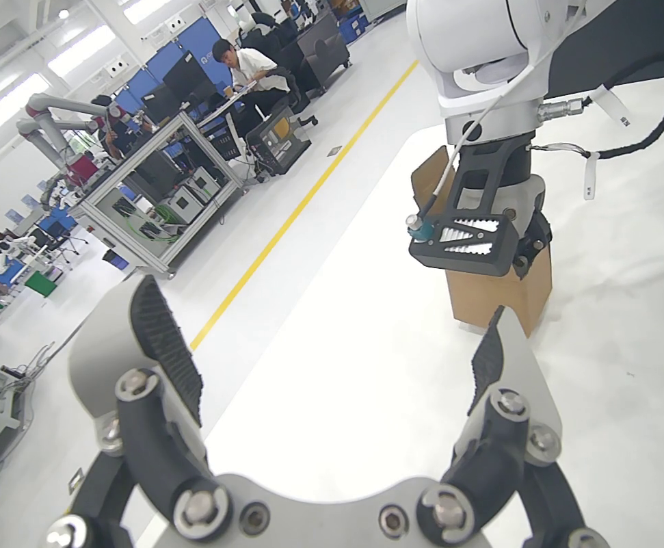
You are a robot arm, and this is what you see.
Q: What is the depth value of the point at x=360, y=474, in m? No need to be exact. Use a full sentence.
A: Along the camera's viewing axis, the point at x=360, y=474 is 0.34 m out.
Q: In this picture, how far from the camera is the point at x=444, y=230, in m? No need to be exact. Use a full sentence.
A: The point at x=444, y=230 is at a depth of 0.24 m.
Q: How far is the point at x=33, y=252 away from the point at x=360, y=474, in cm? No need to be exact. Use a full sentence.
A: The point at x=33, y=252 and the point at x=360, y=474 are 801 cm apart.
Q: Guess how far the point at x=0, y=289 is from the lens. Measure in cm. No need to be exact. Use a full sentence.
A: The z-distance from the camera to the point at x=0, y=289 is 588 cm.
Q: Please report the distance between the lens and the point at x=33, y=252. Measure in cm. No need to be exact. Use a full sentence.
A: The z-distance from the camera to the point at x=33, y=252 is 589 cm.
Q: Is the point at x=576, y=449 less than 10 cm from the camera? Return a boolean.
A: false
